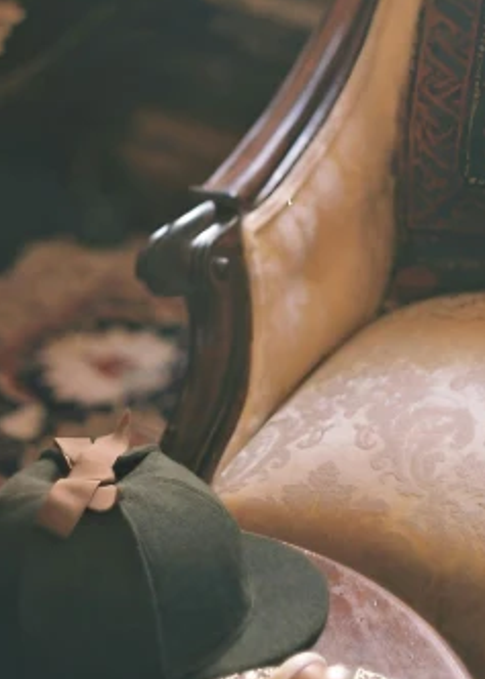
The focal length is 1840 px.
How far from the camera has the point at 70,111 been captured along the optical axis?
8.81ft

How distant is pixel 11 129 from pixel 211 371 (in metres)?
1.01

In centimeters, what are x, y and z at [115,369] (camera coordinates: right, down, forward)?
(-17, 4, 248)

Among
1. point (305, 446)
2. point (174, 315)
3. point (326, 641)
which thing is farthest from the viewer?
point (174, 315)

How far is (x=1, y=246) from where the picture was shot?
2773mm

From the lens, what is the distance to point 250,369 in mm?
1609

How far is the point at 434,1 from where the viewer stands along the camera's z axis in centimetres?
176

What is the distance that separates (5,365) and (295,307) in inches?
35.1

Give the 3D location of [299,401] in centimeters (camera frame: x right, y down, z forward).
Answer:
(5, 5, 164)

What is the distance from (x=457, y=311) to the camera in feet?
5.75

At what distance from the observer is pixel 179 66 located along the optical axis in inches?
111

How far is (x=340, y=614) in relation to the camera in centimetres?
132

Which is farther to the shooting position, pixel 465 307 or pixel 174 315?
pixel 174 315

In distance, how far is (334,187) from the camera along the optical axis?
68.9 inches

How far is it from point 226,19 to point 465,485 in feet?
4.54

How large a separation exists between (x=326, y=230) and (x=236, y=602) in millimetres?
555

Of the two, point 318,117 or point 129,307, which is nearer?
point 318,117

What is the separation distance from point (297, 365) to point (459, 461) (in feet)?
0.71

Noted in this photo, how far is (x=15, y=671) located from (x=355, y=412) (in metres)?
0.47

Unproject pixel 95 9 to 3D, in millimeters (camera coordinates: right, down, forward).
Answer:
(-209, -469, 2590)

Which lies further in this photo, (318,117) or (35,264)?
(35,264)

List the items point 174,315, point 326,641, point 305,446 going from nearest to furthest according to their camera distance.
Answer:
point 326,641
point 305,446
point 174,315

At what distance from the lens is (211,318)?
5.21 feet
